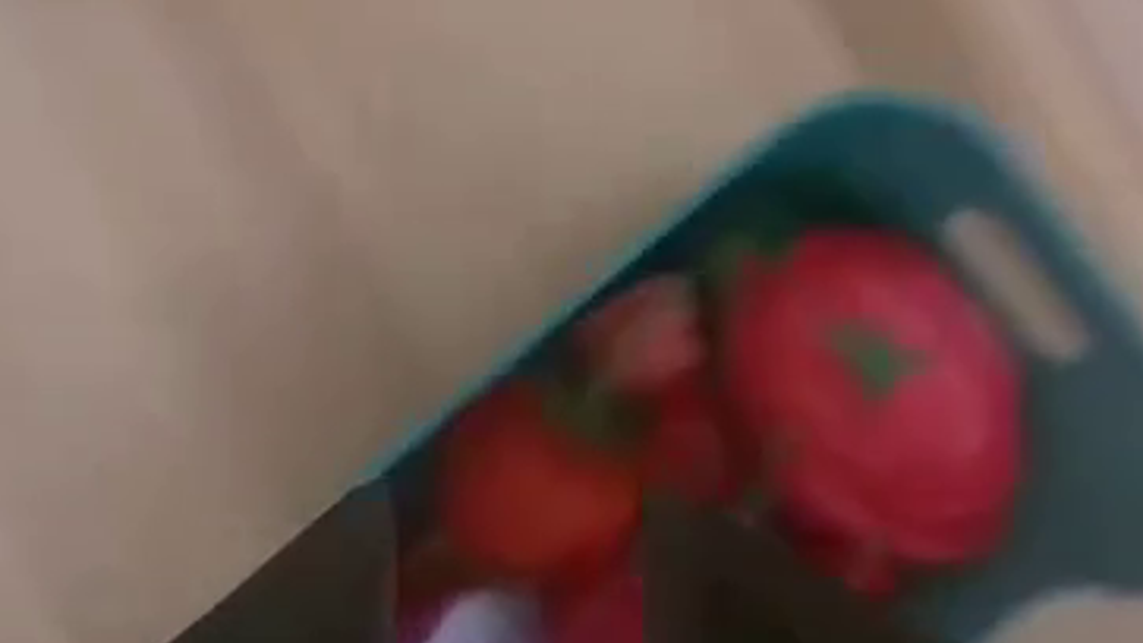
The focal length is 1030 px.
To wedge a folded napkin into the gap between the teal tupperware at 892,162 and the red strawberry at 543,493, which side of the red strawberry at 543,493 should it go against, from the camera's view: left or right?
right
Shifting the red strawberry at 543,493 which way, left or right in the camera view, would widen the horizontal gap between it and the teal tupperware at 892,162?
left
